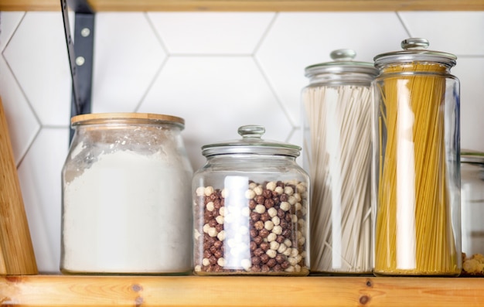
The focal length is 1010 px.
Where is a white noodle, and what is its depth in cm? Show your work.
Pixel: (339, 176)
Edges: (336, 86), (342, 272)
Size in pixels = √((342 − 336)² + (272 − 86)²) = 186 px
Real size ≈ 23.6 cm
Depth = focal length × real size ÷ size in pixels = 1010 × 23.6 ÷ 186 = 128.2 cm
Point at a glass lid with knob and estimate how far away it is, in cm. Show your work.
Pixel: (251, 144)
Edges: (202, 146), (300, 147)
Size in pixels = √((300 − 202)² + (147 − 146)²) = 98 px
Real size ≈ 12.2 cm
Depth = focal length × real size ÷ size in pixels = 1010 × 12.2 ÷ 98 = 125.7 cm
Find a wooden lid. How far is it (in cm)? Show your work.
Pixel: (124, 117)
Edges: (70, 119), (182, 118)
Size in pixels = √((182 − 70)² + (119 − 118)²) = 112 px
Real size ≈ 14.4 cm
Depth = focal length × real size ÷ size in pixels = 1010 × 14.4 ÷ 112 = 129.9 cm
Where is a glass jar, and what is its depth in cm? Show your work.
Pixel: (416, 163)
Edges: (414, 40), (418, 274)
Size in pixels = √((418 − 414)² + (274 − 40)²) = 234 px
Real size ≈ 28.2 cm
Depth = focal length × real size ÷ size in pixels = 1010 × 28.2 ÷ 234 = 121.7 cm
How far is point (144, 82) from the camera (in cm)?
146.7
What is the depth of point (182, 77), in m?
1.466
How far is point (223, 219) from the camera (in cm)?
122.4
